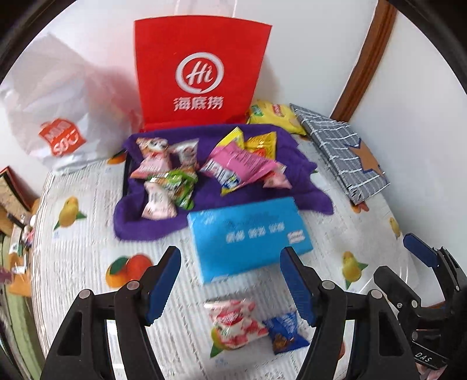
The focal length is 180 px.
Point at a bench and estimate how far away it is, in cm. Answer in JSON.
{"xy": [88, 243], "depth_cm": 22.0}
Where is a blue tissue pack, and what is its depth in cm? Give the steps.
Pixel: (248, 237)
Edge pixels: (243, 204), (258, 268)
Apparent size = sqrt((258 - 243)**2 + (268 - 204)**2) = 66 px
Actual size ~ 8.2 cm
Depth = focal length * actual size / apparent size = 180 * 8.2 / 66 = 22.4 cm
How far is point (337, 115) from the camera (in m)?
0.552
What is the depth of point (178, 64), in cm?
22.7
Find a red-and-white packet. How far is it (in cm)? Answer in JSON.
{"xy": [233, 324], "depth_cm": 18.0}
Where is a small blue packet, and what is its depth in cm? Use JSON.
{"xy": [286, 333], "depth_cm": 18.2}
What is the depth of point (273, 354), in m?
0.179
